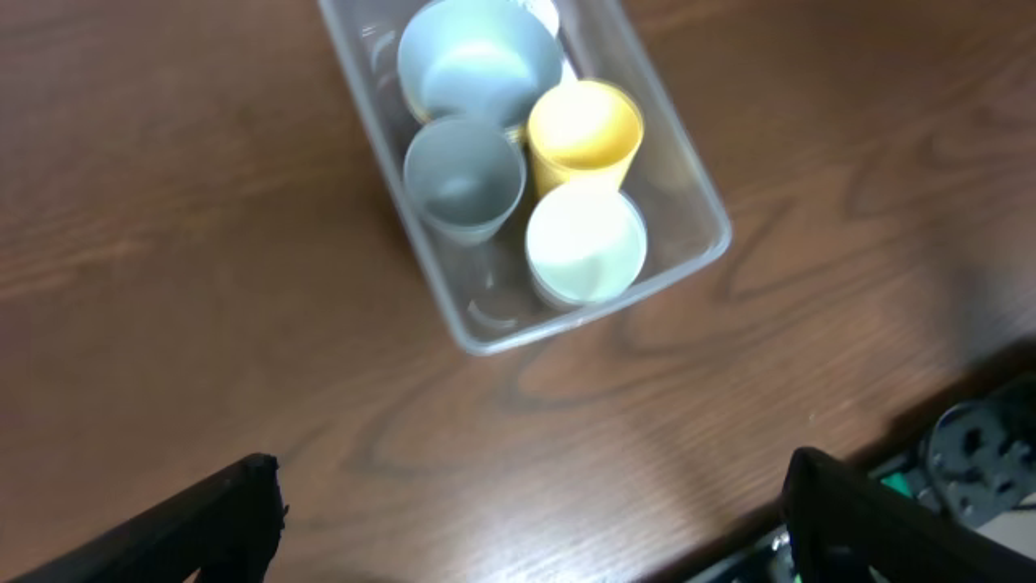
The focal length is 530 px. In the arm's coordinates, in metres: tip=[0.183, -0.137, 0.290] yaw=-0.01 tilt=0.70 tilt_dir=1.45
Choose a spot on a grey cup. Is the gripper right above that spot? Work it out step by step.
Grey cup: at (465, 164)
Spot straight below the gripper: (481, 433)
Error right in the picture ≈ -0.018 m
Error up in the picture ≈ 0.187 m
Picture right, in the arm's axes = (cos(yaw), sin(yaw)) = (cos(-0.01), sin(-0.01)) = (1.000, -0.010)
Picture up, in the arm's axes = (-sin(yaw), cos(yaw)) = (0.010, 1.000)
Move = error right × picture right + error up × picture up = -0.018 × (1.000, -0.010) + 0.187 × (0.010, 1.000) = (-0.016, 0.187) m
Target = tip + move = (0.183, -0.137) + (-0.016, 0.187) = (0.167, 0.050) m
Distance to move = √((-0.016)² + 0.187²) = 0.188 m
Lined up (within 0.02 m)? 0.188 ≥ 0.02, so no
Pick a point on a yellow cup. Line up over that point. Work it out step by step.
Yellow cup: at (585, 120)
Spot straight below the gripper: (481, 433)
Error right in the picture ≈ 0.064 m
Error up in the picture ≈ 0.213 m
Picture right, in the arm's axes = (cos(yaw), sin(yaw)) = (cos(-0.01), sin(-0.01)) = (1.000, -0.010)
Picture up, in the arm's axes = (-sin(yaw), cos(yaw)) = (0.010, 1.000)
Move = error right × picture right + error up × picture up = 0.064 × (1.000, -0.010) + 0.213 × (0.010, 1.000) = (0.066, 0.212) m
Target = tip + move = (0.183, -0.137) + (0.066, 0.212) = (0.249, 0.075) m
Distance to move = √(0.066² + 0.212²) = 0.222 m
Lined up already (within 0.02 m)? 0.222 ≥ 0.02, so no
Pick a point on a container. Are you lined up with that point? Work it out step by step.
Container: at (497, 316)
Spot straight below the gripper: (481, 433)
Error right in the picture ≈ 0.010 m
Error up in the picture ≈ 0.088 m
Picture right, in the arm's axes = (cos(yaw), sin(yaw)) = (cos(-0.01), sin(-0.01)) = (1.000, -0.010)
Picture up, in the arm's axes = (-sin(yaw), cos(yaw)) = (0.010, 1.000)
Move = error right × picture right + error up × picture up = 0.010 × (1.000, -0.010) + 0.088 × (0.010, 1.000) = (0.011, 0.088) m
Target = tip + move = (0.183, -0.137) + (0.011, 0.088) = (0.194, -0.049) m
Distance to move = √(0.011² + 0.088²) = 0.089 m
Lined up (within 0.02 m)? 0.089 ≥ 0.02, so no
